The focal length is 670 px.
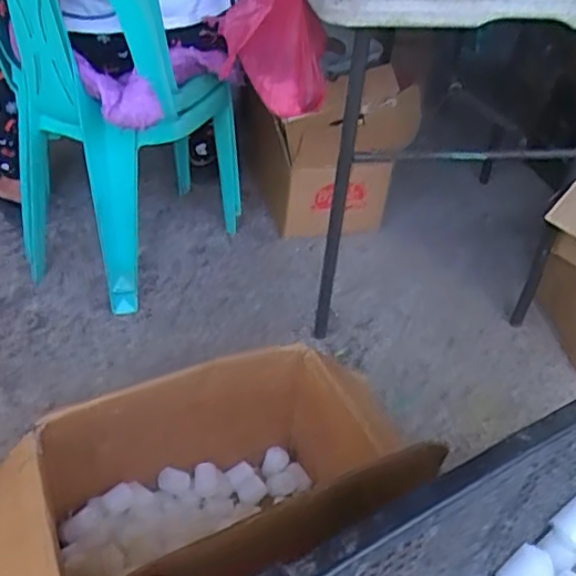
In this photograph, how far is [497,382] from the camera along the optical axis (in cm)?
141.3

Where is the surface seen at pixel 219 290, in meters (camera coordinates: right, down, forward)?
(-0.161, 0.006, 1.584)

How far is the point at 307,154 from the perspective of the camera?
1.523m

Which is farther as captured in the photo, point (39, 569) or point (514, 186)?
point (514, 186)

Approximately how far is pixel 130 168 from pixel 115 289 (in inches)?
11.12

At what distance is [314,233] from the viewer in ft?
5.556

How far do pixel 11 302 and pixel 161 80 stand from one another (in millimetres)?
674

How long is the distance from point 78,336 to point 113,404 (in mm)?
553

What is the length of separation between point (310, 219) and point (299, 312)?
27.6 cm

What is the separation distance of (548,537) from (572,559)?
1.08 inches

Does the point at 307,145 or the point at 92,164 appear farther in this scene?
the point at 307,145

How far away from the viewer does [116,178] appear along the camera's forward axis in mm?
1306

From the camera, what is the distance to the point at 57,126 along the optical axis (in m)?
1.300

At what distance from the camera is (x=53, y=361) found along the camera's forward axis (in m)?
1.367

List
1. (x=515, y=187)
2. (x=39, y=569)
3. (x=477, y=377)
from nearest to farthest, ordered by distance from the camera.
(x=39, y=569)
(x=477, y=377)
(x=515, y=187)

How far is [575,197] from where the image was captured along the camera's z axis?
1.285m

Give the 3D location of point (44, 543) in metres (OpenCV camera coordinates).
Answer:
(-0.282, 0.296, 0.779)

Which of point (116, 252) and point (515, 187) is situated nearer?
point (116, 252)

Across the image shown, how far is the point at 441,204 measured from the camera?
1.907 m

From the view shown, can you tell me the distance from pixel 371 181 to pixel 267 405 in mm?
779

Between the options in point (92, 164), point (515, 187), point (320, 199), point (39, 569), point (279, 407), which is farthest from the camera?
point (515, 187)

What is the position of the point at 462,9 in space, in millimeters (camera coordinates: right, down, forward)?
(243, -389, 943)

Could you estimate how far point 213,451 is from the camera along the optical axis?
3.568 ft
